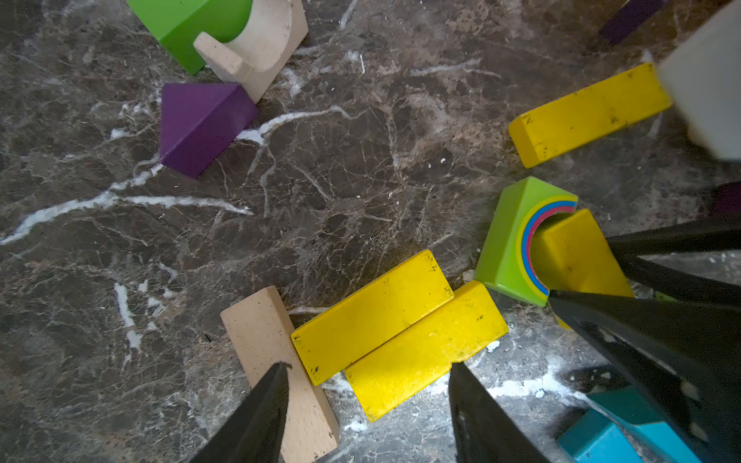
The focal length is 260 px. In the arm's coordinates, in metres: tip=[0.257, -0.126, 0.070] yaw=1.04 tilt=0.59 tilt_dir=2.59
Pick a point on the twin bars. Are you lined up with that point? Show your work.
Twin bars: at (373, 317)
Going straight down, the gripper lands at: (366, 340)
Error right in the image: about 0.004 m
Error up in the image: about 0.011 m
Image right, in the arm's axes = (cos(yaw), sin(yaw)) = (cos(1.04), sin(1.04)) = (0.506, 0.862)
Image up, in the arm's axes = (-sin(yaw), cos(yaw)) = (-0.862, 0.506)
Move = error right * image right + error up * image up = 0.004 * (0.506, 0.862) + 0.011 * (-0.862, 0.506) = (-0.007, 0.009) m
Goal = tip + move = (0.257, -0.126) + (-0.007, 0.009) = (0.250, -0.117) m
Length of the move = sqrt((-0.007)^2 + 0.009^2) = 0.011 m
Lined up (within 0.02 m)? 0.011 < 0.02, so yes
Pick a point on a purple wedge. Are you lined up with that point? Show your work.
Purple wedge: at (201, 129)
Going straight down, the gripper lands at: (366, 340)
Error right in the image: about -0.089 m
Error up in the image: about 0.107 m
Image right, in the arm's axes = (cos(yaw), sin(yaw)) = (cos(1.04), sin(1.04)) = (0.506, 0.862)
Image up, in the arm's axes = (-sin(yaw), cos(yaw)) = (-0.862, 0.506)
Move = error right * image right + error up * image up = -0.089 * (0.506, 0.862) + 0.107 * (-0.862, 0.506) = (-0.137, -0.023) m
Goal = tip + move = (0.257, -0.126) + (-0.137, -0.023) = (0.120, -0.149) m
Length of the move = sqrt((-0.137)^2 + (-0.023)^2) = 0.139 m
Lined up (within 0.02 m)? 0.139 >= 0.02, so no
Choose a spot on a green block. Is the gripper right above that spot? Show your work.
Green block: at (188, 28)
Going straight down, the gripper lands at: (366, 340)
Error right in the image: about -0.100 m
Error up in the image: about 0.162 m
Image right, in the arm's axes = (cos(yaw), sin(yaw)) = (cos(1.04), sin(1.04)) = (0.506, 0.862)
Image up, in the arm's axes = (-sin(yaw), cos(yaw)) = (-0.862, 0.506)
Move = error right * image right + error up * image up = -0.100 * (0.506, 0.862) + 0.162 * (-0.862, 0.506) = (-0.190, -0.004) m
Goal = tip + move = (0.257, -0.126) + (-0.190, -0.004) = (0.067, -0.130) m
Length of the move = sqrt((-0.190)^2 + (-0.004)^2) = 0.190 m
Lined up (within 0.02 m)? 0.190 >= 0.02, so no
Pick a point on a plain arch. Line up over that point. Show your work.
Plain arch: at (257, 43)
Going straight down, the gripper lands at: (366, 340)
Error right in the image: about -0.067 m
Error up in the image: about 0.166 m
Image right, in the arm's axes = (cos(yaw), sin(yaw)) = (cos(1.04), sin(1.04)) = (0.506, 0.862)
Image up, in the arm's axes = (-sin(yaw), cos(yaw)) = (-0.862, 0.506)
Move = error right * image right + error up * image up = -0.067 * (0.506, 0.862) + 0.166 * (-0.862, 0.506) = (-0.177, 0.026) m
Goal = tip + move = (0.257, -0.126) + (-0.177, 0.026) = (0.080, -0.100) m
Length of the move = sqrt((-0.177)^2 + 0.026^2) = 0.179 m
Lined up before the move (within 0.02 m)? 0.179 >= 0.02, so no
